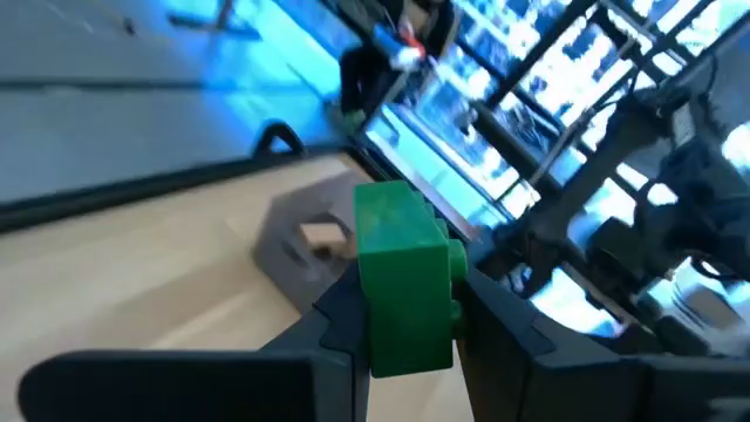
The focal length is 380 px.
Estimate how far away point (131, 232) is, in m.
0.38
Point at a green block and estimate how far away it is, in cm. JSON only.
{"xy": [401, 276], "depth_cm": 8.4}
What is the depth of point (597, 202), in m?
0.64
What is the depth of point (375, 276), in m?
0.08
